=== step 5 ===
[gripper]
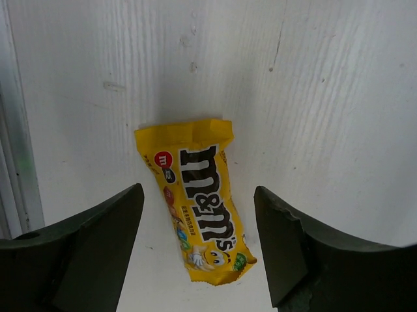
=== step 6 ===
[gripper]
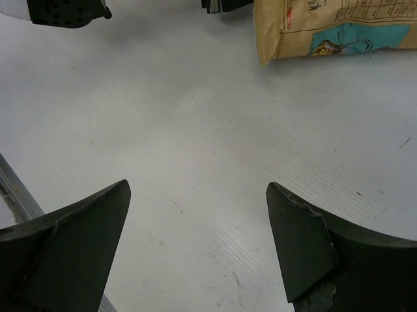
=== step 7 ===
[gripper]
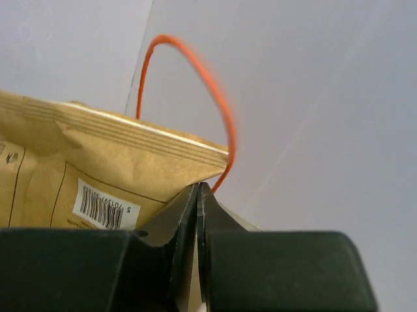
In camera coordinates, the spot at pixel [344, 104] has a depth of 12.1 inches.
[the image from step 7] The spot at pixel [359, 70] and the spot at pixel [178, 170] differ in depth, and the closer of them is the spot at pixel [178, 170].
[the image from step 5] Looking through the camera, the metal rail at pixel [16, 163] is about 7.0 inches away.
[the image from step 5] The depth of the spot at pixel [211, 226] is 6.9 inches.
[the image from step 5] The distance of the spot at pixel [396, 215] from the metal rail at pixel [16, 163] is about 11.6 inches.
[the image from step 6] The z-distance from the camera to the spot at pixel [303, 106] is 11.7 inches.
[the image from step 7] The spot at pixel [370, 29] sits 11.1 inches from the camera.
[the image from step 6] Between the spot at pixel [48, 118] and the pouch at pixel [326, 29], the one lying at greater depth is the spot at pixel [48, 118].
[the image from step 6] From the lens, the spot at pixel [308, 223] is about 3.6 inches away.
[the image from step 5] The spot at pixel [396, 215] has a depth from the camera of 8.2 inches.
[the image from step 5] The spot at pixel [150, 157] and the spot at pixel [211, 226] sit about 2.5 inches from each other.
